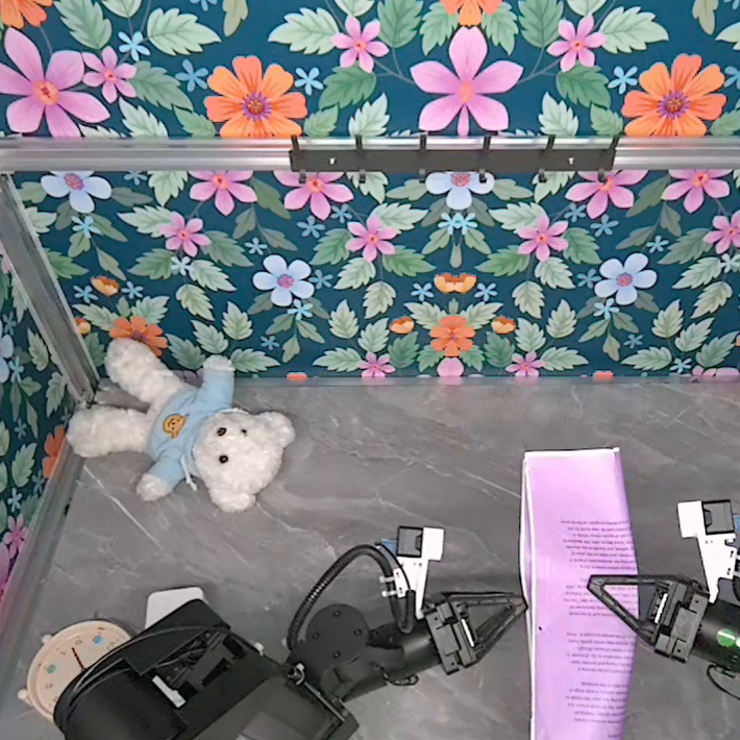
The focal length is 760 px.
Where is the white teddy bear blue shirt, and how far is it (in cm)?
(188, 428), 105.3 cm
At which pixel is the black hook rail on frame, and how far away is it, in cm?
(487, 158), 92.6 cm
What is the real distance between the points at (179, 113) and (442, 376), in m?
0.551
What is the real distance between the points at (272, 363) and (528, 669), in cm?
70.2
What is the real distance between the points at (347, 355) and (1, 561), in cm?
58.1
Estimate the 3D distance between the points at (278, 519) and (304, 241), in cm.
39.0
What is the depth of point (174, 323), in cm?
116.3
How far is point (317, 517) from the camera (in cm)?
106.3
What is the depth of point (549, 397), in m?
1.218
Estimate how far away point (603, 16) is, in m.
0.835
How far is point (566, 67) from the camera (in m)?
0.882
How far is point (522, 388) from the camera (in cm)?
122.9
